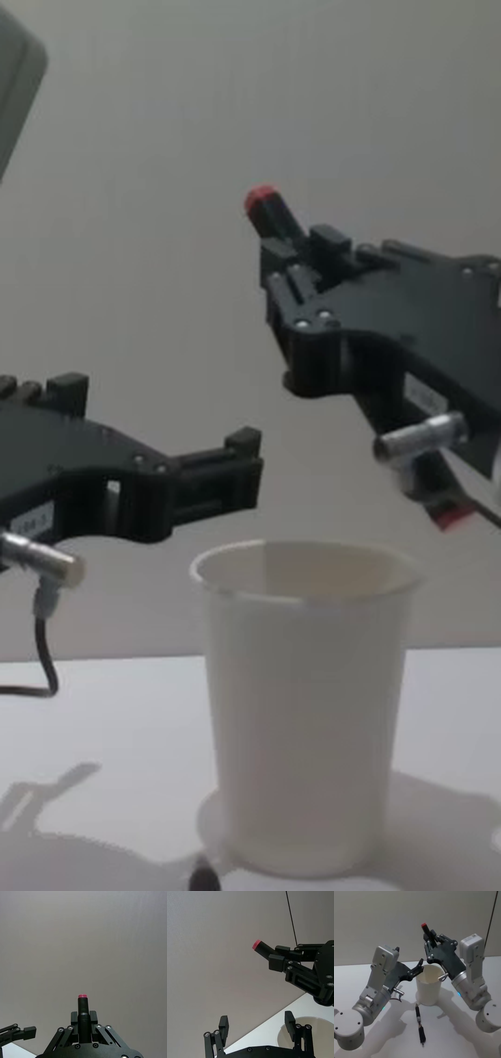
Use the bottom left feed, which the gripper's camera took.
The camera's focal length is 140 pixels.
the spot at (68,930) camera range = 38.7 centimeters.
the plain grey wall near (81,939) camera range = 37.1 centimeters.
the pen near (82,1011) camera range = 15.1 centimeters.
